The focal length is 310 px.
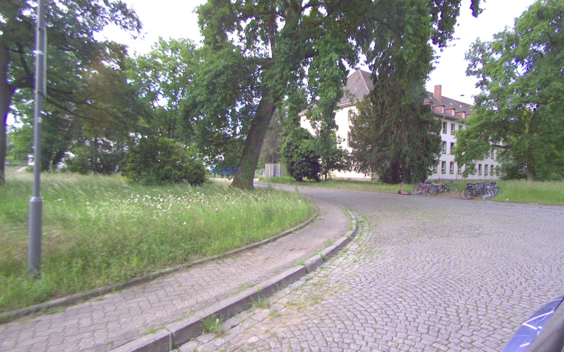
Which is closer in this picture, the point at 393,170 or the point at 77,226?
the point at 77,226

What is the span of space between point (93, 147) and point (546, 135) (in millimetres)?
53080

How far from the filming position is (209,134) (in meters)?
18.6

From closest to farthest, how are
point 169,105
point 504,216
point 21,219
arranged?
1. point 21,219
2. point 504,216
3. point 169,105

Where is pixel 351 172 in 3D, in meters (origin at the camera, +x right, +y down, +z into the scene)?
(10.56, -0.51, 47.17)

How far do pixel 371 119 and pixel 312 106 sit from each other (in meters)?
21.1

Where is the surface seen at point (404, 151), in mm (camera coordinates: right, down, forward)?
(11575, -2216, 29040)

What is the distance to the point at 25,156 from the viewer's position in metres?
37.2

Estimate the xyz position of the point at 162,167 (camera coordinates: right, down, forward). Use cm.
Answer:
(-835, -57, 2169)

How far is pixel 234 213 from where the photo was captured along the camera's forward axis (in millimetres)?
7349

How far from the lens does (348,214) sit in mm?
11155

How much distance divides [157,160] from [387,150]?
817 inches

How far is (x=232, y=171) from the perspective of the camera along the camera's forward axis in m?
21.6

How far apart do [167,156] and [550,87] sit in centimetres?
3778

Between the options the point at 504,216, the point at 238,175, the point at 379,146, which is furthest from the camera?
the point at 379,146

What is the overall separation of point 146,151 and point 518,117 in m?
40.0

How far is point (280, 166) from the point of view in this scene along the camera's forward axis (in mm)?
46265

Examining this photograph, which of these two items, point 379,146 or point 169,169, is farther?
point 379,146

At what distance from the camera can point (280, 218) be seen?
823cm

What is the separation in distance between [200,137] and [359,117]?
23.0 meters

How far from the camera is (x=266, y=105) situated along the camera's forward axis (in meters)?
17.5

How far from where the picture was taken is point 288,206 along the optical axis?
32.1 ft

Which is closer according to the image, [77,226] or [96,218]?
[77,226]
